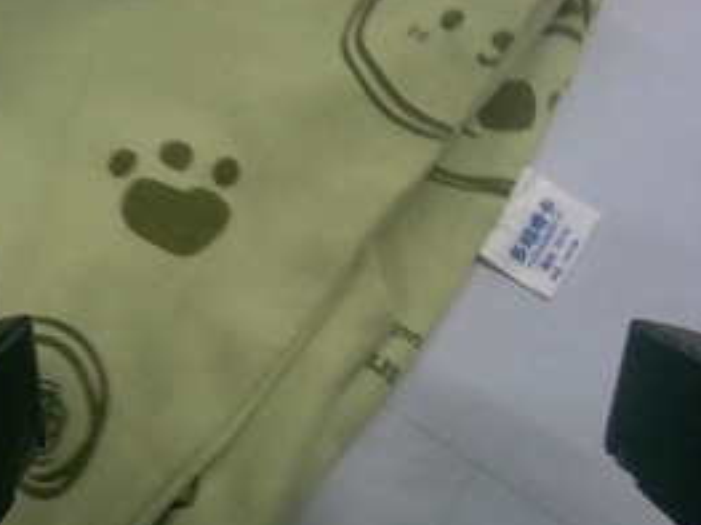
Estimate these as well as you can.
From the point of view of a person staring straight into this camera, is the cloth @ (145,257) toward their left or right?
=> Right
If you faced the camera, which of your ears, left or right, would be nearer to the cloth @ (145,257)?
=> Right
